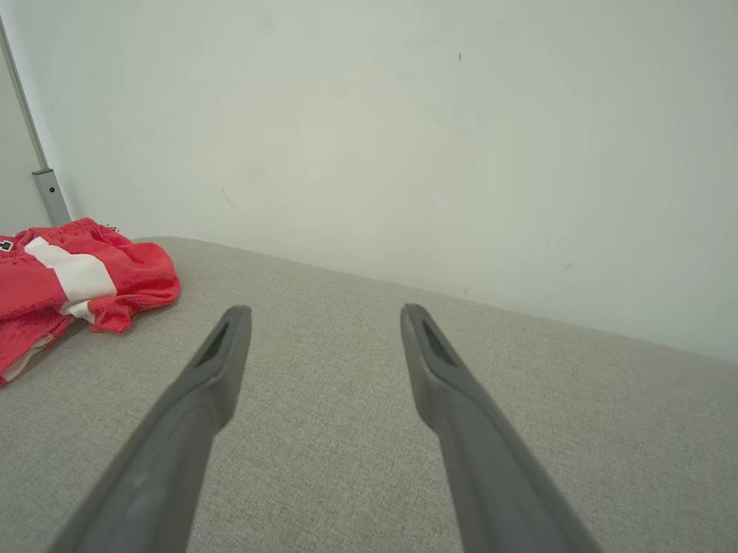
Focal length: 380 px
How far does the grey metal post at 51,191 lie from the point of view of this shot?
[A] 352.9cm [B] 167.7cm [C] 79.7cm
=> C
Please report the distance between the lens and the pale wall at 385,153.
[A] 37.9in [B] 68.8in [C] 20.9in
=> C
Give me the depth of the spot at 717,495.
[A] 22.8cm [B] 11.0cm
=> A
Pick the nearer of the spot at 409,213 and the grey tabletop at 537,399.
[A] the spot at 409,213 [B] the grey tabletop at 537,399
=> B
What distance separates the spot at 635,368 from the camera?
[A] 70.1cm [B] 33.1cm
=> B
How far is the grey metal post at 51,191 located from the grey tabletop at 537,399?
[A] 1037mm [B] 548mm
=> A
